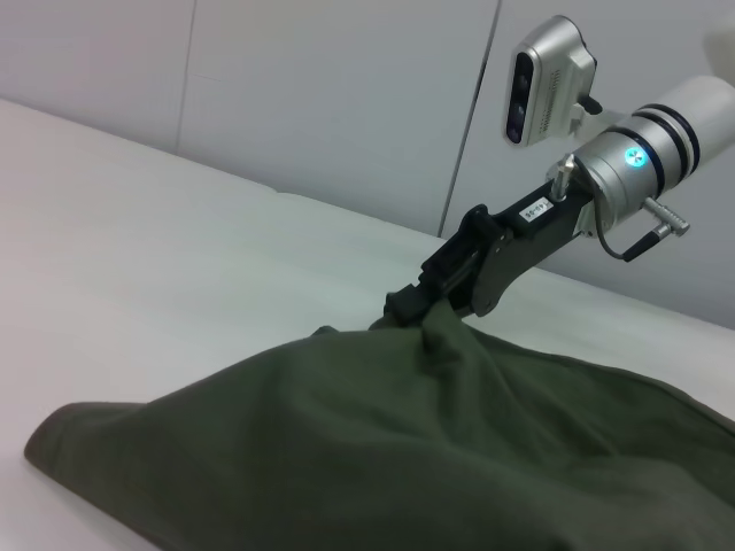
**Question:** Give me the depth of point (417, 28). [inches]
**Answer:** Approximately 32.3in.

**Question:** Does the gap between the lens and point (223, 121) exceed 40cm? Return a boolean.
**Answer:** true

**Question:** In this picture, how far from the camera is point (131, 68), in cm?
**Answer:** Close to 97.2cm.

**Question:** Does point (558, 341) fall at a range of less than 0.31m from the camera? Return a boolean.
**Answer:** false

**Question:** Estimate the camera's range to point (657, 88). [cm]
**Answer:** It's about 74.3cm away.

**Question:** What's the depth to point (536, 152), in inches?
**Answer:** 31.6in or so.

